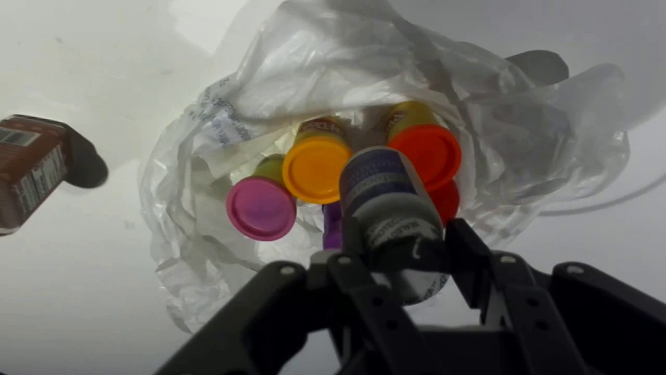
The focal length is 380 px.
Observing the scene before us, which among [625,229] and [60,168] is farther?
[625,229]

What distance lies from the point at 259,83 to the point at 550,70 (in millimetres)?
204

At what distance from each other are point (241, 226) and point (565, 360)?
0.769ft

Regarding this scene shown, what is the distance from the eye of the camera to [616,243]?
1.213 ft

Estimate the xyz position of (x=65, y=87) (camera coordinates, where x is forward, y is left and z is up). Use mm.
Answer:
(277, 195, 74)

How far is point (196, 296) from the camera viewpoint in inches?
12.09

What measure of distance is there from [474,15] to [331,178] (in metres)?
0.142

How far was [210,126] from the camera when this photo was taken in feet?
0.795

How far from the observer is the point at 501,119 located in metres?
0.267

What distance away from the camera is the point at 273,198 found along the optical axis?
26.9cm

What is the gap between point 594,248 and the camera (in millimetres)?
373

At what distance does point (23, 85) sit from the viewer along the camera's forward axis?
0.276 metres

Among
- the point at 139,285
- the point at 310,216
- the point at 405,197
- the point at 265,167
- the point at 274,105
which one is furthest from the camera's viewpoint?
the point at 139,285

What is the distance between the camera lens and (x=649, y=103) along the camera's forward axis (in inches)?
11.33

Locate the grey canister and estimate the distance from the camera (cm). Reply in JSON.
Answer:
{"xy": [387, 203], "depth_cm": 17.7}

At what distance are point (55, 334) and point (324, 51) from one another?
495 millimetres

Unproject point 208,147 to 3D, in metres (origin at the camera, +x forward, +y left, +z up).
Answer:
(0.246, 0.081, 0.027)

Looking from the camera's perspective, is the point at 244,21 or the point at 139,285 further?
the point at 139,285
